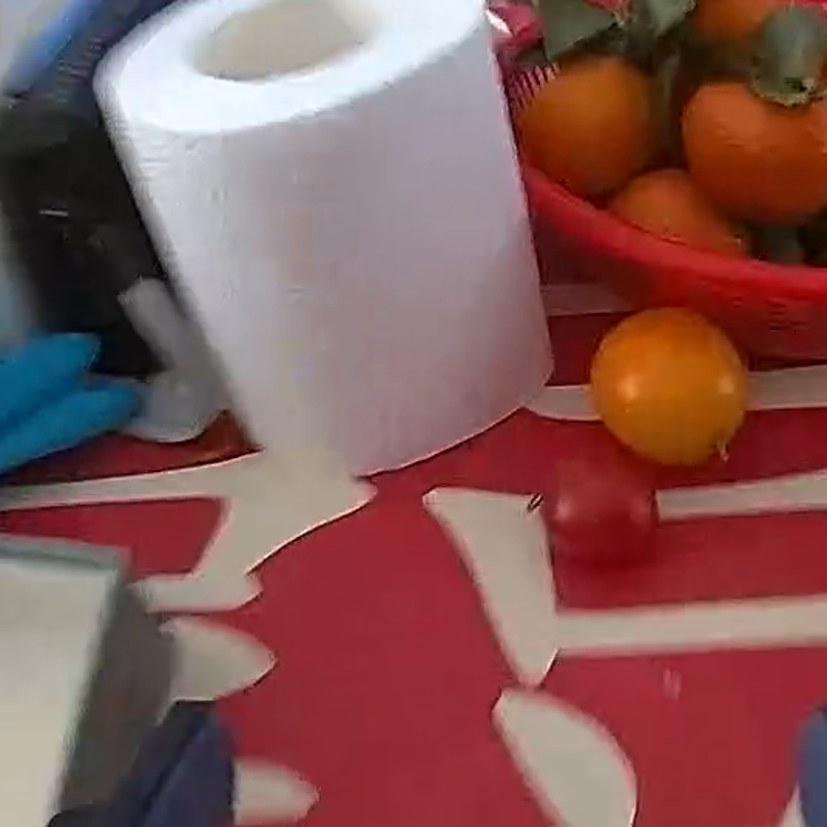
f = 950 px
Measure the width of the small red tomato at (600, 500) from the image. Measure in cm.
Best guess: 2.4 cm.
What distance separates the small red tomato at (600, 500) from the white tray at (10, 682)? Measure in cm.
~14.1 cm
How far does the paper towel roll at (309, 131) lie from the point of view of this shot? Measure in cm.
Maybe 15.6 cm.
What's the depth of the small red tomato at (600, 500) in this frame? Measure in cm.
Roughly 19.6 cm.
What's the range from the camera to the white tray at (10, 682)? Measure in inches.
About 7.6 in from the camera.
